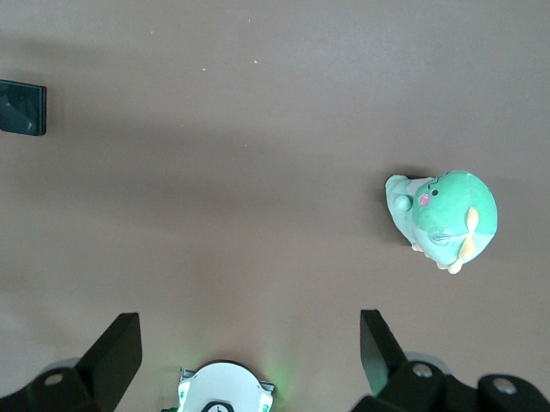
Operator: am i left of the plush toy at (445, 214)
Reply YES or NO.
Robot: YES
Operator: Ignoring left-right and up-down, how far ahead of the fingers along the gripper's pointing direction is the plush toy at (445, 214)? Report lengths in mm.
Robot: Counting only the direction the gripper points, the plush toy at (445, 214) is ahead of the jaw tips by 292 mm.
